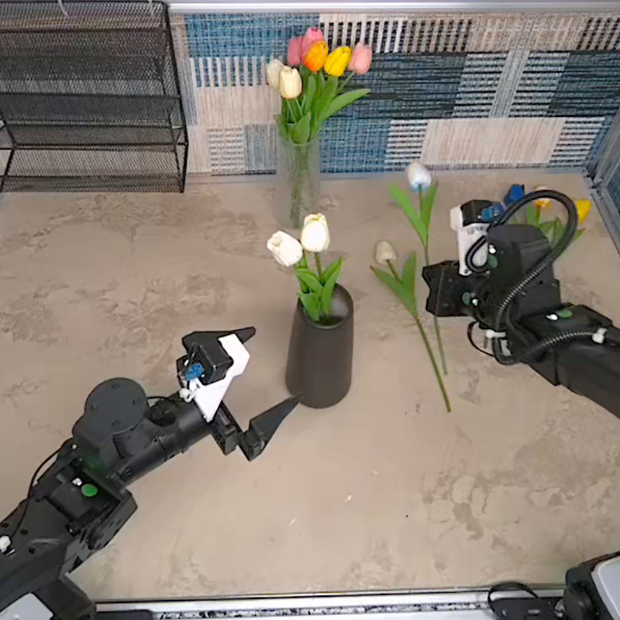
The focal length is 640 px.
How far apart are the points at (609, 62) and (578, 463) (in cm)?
67.6
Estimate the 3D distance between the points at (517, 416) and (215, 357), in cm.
54.5
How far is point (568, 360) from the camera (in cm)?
61.7
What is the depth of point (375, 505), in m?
0.856
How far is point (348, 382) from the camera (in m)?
0.958
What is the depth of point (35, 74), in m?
1.095
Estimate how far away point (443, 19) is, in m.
1.048
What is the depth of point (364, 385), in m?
0.965
